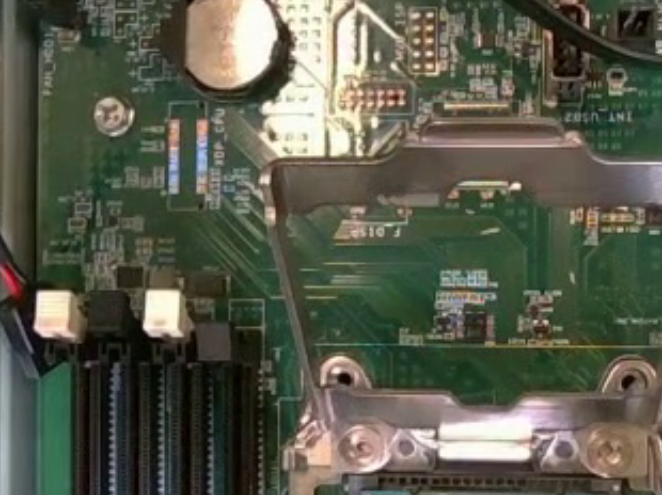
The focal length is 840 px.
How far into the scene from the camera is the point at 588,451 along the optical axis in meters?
0.150

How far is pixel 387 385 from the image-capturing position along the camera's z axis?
164 millimetres

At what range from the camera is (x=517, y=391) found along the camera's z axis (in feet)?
0.521

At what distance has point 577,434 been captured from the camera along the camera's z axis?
0.494 feet

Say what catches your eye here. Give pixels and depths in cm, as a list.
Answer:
- coin battery (227, 37): 17.2 cm

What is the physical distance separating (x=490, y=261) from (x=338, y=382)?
3.8cm

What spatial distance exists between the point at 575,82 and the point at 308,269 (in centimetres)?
6.2

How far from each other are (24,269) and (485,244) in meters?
0.093

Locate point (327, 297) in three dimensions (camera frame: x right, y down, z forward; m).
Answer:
(0.000, 0.010, 0.168)

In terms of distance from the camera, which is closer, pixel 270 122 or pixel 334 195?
pixel 334 195

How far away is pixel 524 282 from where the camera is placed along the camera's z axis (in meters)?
0.161

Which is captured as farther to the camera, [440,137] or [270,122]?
[270,122]

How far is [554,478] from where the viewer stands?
5.93 inches

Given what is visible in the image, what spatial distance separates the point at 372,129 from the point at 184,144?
0.125ft

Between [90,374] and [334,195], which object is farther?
[90,374]

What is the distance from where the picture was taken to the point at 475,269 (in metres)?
0.163

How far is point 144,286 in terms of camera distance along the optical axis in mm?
174

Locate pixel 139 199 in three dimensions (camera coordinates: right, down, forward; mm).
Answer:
(-38, -9, 176)
